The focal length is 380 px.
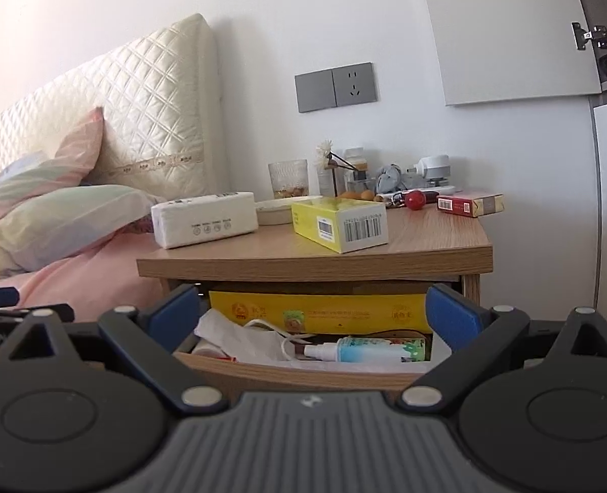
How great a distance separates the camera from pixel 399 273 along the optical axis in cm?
32.5

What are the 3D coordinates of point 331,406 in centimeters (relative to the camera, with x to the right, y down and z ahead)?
(0.5, 2.7, 6.0)

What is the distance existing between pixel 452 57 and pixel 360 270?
1.775 feet

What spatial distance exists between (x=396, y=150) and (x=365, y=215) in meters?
0.447

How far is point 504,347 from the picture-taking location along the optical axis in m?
0.071

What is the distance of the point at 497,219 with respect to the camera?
2.295 ft

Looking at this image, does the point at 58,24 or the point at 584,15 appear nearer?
the point at 584,15

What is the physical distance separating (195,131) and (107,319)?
73.6cm

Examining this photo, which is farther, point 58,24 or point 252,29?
point 58,24

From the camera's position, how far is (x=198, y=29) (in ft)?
2.397

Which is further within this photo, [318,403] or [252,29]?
[252,29]

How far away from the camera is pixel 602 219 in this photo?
0.603m

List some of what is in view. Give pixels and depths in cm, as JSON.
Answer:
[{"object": "white plug adapter", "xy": [436, 169], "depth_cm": 66.0}, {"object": "white spray bottle", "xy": [358, 351], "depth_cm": 37.2}, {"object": "white tissue pack", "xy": [203, 219], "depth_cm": 48.2}, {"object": "red ball", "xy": [416, 199], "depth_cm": 53.0}, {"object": "flat yellow box", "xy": [322, 313], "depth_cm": 42.5}, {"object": "bedside table", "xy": [315, 260], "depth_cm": 34.9}]

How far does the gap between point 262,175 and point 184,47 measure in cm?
34.7

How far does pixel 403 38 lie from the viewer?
668 mm

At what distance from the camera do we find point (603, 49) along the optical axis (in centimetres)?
49.3

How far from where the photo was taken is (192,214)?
1.551 feet

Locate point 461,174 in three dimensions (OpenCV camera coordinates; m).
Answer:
(0.319, -0.140, 0.703)
